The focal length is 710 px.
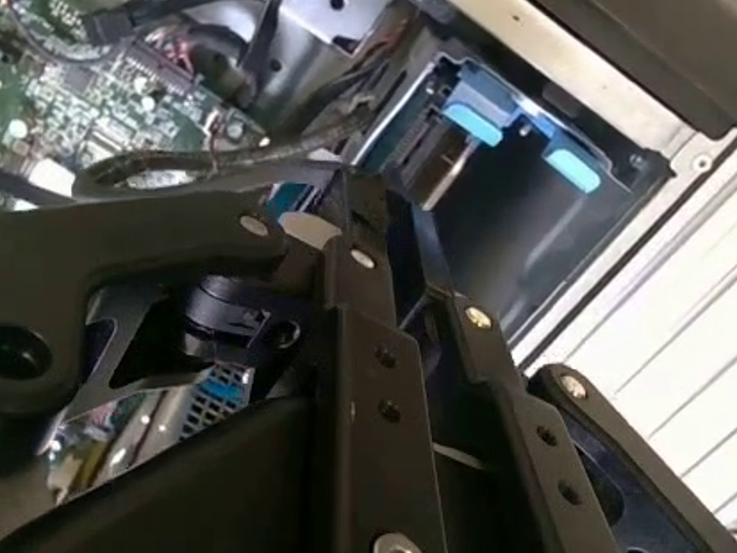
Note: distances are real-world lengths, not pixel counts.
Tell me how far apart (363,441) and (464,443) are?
0.029m

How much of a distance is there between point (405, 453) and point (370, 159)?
136 mm

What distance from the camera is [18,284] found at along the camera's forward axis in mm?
74

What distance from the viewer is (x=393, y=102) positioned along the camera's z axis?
0.651 feet

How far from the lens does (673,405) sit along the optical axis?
0.424 metres

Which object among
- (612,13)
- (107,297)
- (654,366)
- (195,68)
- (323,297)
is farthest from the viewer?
(654,366)

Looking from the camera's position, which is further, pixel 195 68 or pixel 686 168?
pixel 195 68

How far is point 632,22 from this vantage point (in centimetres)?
16.2

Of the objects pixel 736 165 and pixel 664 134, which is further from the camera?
pixel 736 165

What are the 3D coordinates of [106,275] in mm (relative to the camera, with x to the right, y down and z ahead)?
(-31, 0, 83)

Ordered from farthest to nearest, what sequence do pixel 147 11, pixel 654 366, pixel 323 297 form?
pixel 654 366, pixel 147 11, pixel 323 297

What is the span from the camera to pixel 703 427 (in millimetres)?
431

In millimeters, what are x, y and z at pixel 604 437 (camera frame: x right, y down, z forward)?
(36, 24, 108)

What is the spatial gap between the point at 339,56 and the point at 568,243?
15.6 centimetres

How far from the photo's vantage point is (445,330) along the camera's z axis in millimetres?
120

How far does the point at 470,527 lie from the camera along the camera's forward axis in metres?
0.082

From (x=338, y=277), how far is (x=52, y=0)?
264 mm

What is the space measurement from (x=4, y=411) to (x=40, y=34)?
0.298 meters

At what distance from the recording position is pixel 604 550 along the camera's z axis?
0.255ft

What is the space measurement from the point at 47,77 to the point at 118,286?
276 mm

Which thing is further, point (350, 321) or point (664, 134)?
point (664, 134)

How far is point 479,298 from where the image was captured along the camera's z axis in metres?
0.254

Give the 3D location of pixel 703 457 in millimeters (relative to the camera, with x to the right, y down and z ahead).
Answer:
(208, 112, 443)
